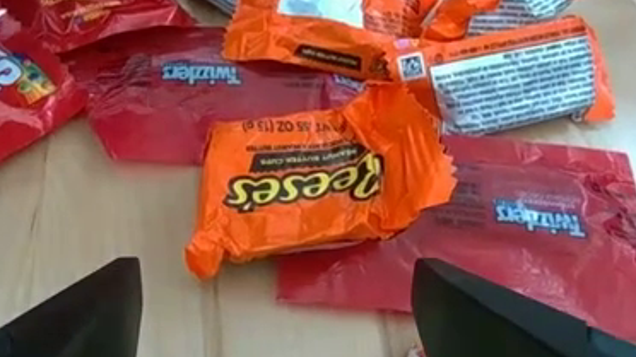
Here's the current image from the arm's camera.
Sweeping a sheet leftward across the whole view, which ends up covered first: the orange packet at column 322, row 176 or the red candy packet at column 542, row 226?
the red candy packet
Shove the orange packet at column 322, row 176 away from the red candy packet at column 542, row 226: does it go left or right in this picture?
left
